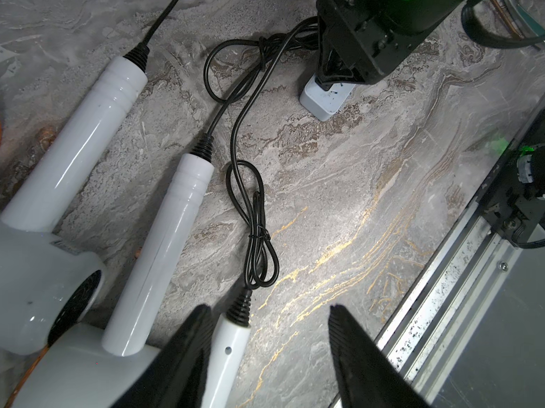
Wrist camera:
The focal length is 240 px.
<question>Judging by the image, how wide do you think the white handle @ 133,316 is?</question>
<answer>About 1.2 inches</answer>
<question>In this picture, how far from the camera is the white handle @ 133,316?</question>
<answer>About 7.6 inches</answer>
